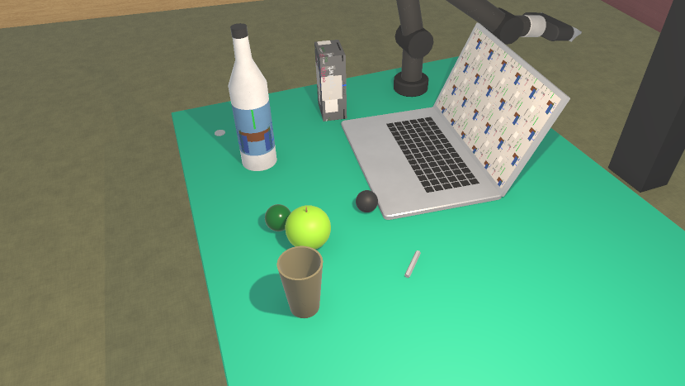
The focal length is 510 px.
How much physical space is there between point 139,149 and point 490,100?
175.8cm

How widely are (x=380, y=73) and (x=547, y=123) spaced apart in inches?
24.15

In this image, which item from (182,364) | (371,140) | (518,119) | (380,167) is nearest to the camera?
(518,119)

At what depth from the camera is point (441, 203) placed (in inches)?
38.29

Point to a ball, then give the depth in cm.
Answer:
(276, 216), 90.8 cm

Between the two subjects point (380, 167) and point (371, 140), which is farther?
point (371, 140)

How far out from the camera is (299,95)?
1339 millimetres

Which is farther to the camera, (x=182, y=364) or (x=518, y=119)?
(x=182, y=364)

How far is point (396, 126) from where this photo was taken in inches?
46.75

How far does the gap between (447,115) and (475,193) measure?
0.874ft

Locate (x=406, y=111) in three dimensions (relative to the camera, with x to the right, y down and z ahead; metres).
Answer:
(0.156, -0.199, 1.240)

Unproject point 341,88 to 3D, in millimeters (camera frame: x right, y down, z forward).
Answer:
(-3, -245, 1187)

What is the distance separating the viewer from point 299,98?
1.325 meters

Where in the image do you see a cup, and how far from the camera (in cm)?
(304, 288), 73.2 cm

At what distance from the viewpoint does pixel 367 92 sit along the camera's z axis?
4.396 feet

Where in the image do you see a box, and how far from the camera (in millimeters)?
[331,79], 1169 millimeters

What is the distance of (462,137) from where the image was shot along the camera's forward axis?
1125 mm

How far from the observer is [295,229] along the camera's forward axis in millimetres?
858

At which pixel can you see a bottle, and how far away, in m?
(251, 106), 0.987 m

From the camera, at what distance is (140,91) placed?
2.737 meters

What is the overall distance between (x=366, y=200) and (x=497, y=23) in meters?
0.635
